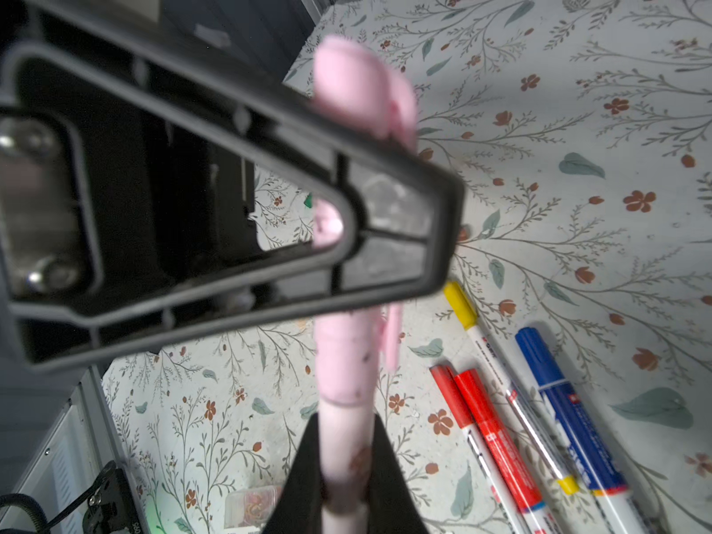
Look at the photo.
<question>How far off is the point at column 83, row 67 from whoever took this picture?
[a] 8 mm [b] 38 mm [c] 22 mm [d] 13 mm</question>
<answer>b</answer>
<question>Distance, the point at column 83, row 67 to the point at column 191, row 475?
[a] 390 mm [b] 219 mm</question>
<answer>a</answer>
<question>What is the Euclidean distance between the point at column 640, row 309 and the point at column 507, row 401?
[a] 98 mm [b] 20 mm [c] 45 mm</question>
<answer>a</answer>
